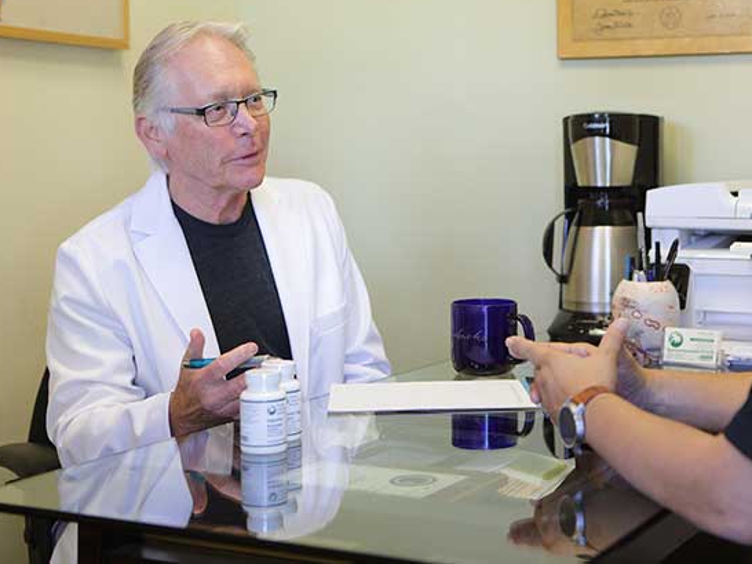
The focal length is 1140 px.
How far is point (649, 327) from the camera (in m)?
1.92
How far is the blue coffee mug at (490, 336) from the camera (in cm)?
193.2
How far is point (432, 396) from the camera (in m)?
1.73
